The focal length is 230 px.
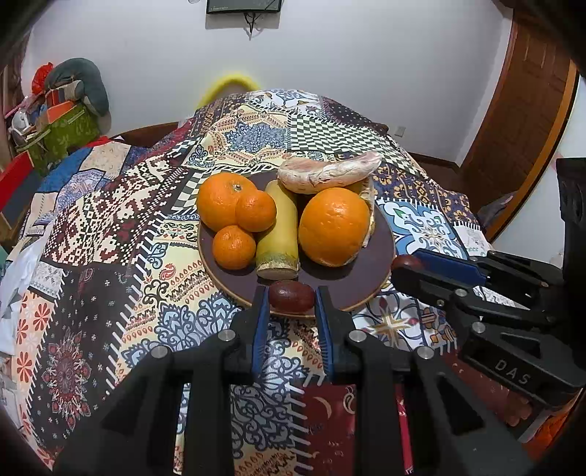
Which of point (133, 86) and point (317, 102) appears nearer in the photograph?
point (317, 102)

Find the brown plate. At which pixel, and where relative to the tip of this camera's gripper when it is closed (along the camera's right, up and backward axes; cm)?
(370,271), offset (6.9, 0.3, -6.4)

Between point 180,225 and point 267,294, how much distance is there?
14.1 centimetres

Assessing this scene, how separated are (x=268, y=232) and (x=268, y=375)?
111 mm

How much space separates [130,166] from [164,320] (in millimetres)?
737

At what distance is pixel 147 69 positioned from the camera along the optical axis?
32.83 inches

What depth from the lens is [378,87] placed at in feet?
3.945

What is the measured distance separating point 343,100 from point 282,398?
5.131 feet

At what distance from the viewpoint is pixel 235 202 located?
0.607 ft

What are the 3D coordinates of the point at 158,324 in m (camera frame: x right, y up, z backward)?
(-0.106, -0.069, -0.143)

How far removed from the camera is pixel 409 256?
13.8 cm

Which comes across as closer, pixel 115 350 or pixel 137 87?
pixel 115 350

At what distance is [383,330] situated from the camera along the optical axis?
0.541 ft

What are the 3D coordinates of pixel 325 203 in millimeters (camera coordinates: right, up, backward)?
(24, 25, -167)

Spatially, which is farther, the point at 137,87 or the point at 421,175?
the point at 137,87

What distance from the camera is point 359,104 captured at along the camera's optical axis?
1299mm

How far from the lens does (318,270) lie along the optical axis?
0.653ft

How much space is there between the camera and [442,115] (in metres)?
1.374
